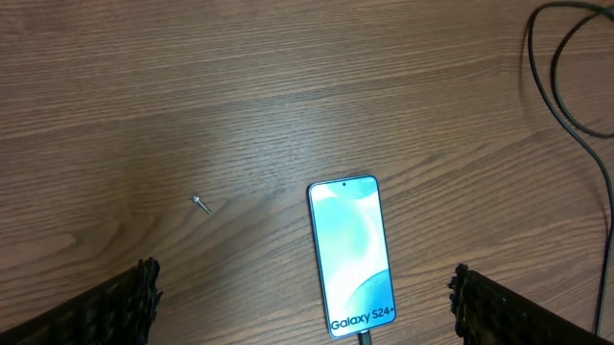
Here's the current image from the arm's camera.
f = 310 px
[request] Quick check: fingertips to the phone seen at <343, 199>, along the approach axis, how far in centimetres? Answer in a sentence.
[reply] Looking down the gripper's axis, the fingertips are behind the phone seen at <343, 199> by 20.1 cm.
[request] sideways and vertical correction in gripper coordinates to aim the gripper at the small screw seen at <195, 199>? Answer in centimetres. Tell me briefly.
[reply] You'd move 10.4 cm to the left and 7.7 cm down.
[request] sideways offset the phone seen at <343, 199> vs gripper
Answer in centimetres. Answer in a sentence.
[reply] Measured left/right from the fingertips, the phone seen at <343, 199> sits 3.7 cm to the right.
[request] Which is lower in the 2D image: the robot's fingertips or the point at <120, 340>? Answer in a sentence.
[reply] In the 2D image, the point at <120, 340> appears lower than the robot's fingertips.
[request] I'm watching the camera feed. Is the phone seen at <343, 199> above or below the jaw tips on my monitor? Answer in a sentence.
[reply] The phone seen at <343, 199> appears above the jaw tips in the picture.
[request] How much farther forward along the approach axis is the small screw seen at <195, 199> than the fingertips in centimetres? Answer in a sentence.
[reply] Depth-wise, along the approach, the small screw seen at <195, 199> lies in front of the fingers by 17.7 cm.
